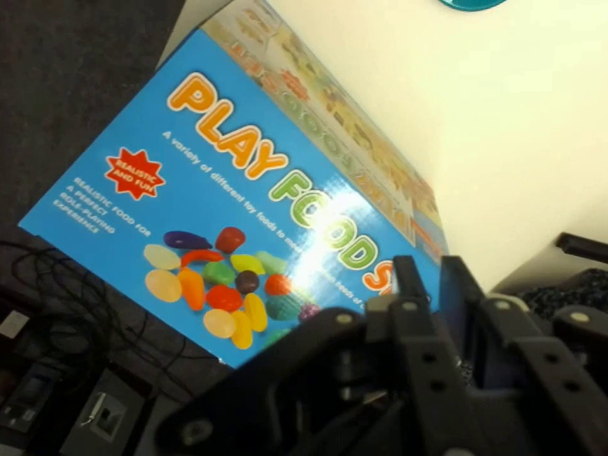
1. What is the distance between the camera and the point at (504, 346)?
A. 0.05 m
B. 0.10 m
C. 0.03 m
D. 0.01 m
B
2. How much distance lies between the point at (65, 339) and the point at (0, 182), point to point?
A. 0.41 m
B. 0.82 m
B
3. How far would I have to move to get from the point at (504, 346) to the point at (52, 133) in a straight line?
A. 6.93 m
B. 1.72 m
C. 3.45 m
B
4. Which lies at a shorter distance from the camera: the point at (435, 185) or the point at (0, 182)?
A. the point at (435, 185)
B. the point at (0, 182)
A
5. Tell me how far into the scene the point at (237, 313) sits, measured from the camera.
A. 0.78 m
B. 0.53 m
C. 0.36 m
C
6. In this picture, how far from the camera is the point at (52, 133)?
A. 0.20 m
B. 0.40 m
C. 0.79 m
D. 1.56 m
D
